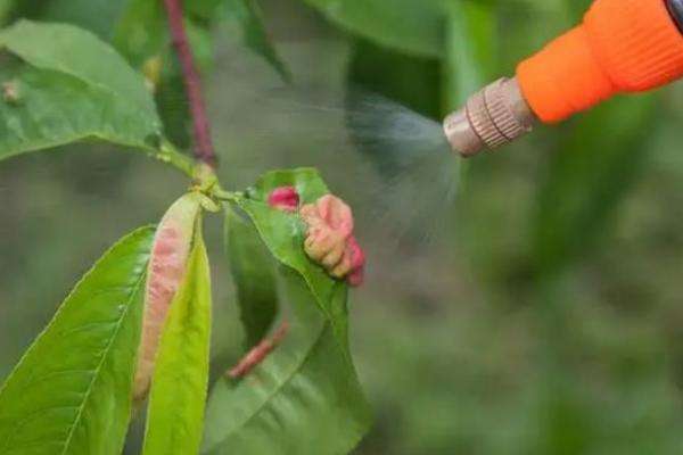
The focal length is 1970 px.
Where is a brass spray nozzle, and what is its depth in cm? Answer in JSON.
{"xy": [490, 118], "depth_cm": 54.9}
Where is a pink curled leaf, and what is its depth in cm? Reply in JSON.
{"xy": [163, 282], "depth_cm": 52.1}
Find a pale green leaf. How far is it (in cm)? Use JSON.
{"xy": [251, 278], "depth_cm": 59.4}
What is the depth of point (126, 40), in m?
0.644
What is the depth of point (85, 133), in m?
0.557
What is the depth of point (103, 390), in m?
0.524
